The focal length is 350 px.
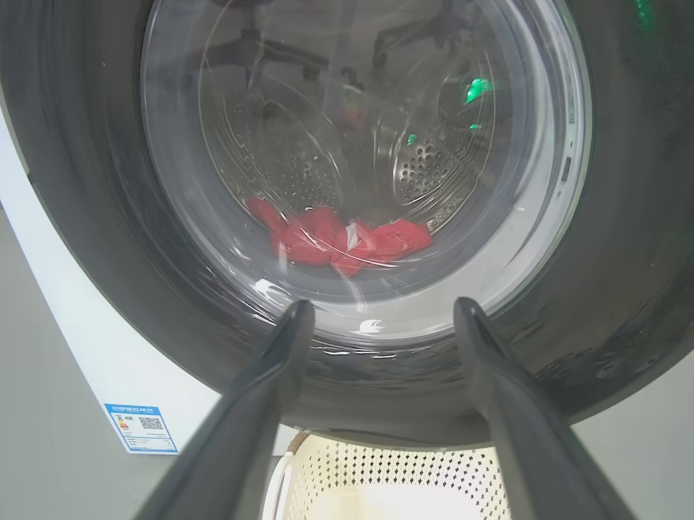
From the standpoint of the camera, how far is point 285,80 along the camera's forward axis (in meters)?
0.321

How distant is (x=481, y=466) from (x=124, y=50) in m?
0.573

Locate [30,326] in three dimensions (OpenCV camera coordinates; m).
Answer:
(-0.686, 0.144, 0.798)

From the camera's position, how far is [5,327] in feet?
2.610

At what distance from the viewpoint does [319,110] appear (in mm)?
337

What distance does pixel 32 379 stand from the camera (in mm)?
679

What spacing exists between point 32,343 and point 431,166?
0.880m

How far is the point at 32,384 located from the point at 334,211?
69.0 cm

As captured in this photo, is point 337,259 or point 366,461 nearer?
point 337,259

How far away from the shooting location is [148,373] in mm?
430

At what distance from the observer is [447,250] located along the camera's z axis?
35.1 cm

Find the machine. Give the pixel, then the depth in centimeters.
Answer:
(57, 288), 36.7 centimeters

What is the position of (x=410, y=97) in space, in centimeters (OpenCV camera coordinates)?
(5.7, -14.5, 31.5)

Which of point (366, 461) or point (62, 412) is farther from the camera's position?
point (62, 412)

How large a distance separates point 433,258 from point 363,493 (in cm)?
37.5

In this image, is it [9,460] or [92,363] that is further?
[9,460]

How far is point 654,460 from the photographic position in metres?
0.521

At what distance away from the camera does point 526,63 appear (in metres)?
0.252

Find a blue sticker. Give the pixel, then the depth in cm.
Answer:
(141, 427), 49.2 cm
